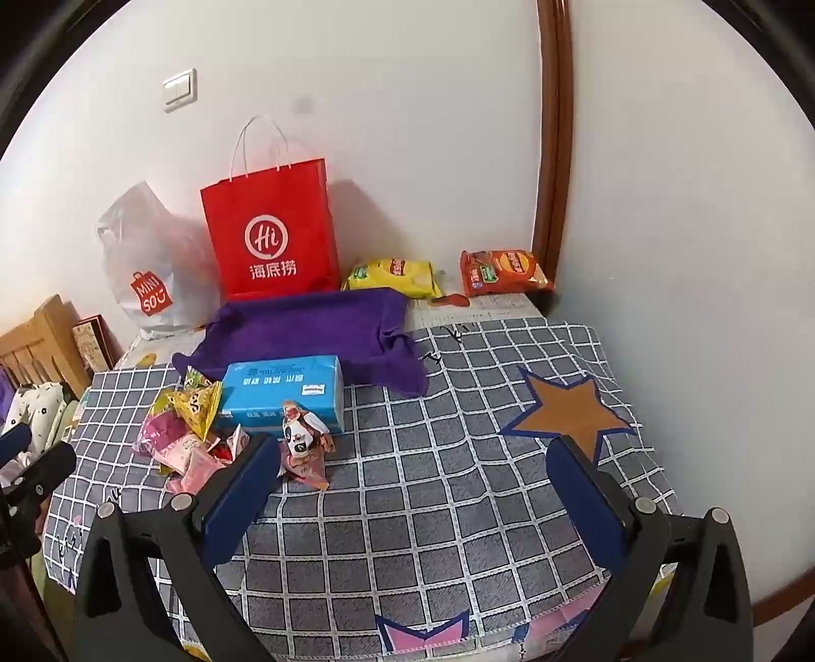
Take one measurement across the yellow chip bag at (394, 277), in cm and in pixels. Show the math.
Actual size ≈ 16.5 cm
Edge pixels: (350, 273), (435, 281)
Apparent size = √((435 - 350)² + (281 - 273)²) = 85 px
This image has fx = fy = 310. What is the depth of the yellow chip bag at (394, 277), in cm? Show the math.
Distance from the camera = focal length · actual size / apparent size = 310 · 16.5 / 85 = 60.2 cm
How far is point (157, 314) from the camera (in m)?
0.479
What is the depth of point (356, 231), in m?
0.630
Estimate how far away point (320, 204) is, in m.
0.465
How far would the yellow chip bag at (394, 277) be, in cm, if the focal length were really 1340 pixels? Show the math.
Distance from the camera = focal length · actual size / apparent size = 1340 · 16.5 / 85 = 260.1 cm
